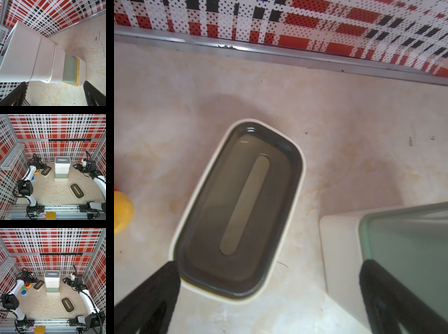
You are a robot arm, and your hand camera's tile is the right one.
Does reaching the dark olive lid at (240, 207) mean moving the hand left or right?
=> left
How far is the dark olive lid at (240, 207) in front of your fingers, counting only the gripper's forward direction, in mm? Roughly is fine. Just the number.
=> 119
